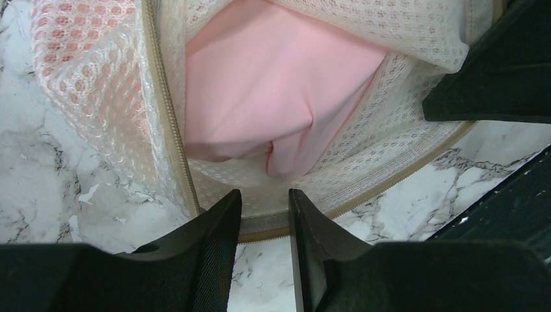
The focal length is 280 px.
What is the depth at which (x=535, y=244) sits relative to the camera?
18.8cm

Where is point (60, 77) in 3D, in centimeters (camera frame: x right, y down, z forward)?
(-8.6, -3.3, 11.0)

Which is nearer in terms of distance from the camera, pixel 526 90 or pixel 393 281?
pixel 393 281

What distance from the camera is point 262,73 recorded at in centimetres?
12.9

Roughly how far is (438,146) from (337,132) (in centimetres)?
6.3

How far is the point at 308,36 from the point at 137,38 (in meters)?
0.073

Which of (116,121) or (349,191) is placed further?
(349,191)

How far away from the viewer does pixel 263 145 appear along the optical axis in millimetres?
138

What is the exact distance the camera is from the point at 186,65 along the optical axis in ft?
0.423

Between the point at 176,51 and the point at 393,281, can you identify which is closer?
the point at 393,281

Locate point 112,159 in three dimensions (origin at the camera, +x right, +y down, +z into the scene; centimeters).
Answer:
(-7.6, 0.0, 12.9)

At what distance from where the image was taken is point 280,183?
0.157m

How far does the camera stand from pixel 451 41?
0.115 metres

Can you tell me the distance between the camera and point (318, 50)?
0.129 metres

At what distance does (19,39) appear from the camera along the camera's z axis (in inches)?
6.24

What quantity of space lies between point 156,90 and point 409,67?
11.7 centimetres

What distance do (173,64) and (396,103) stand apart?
0.113 m

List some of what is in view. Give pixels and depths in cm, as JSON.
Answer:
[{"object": "pink bra", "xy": [273, 85], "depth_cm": 12.9}, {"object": "bag", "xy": [98, 91], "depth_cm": 11.4}]
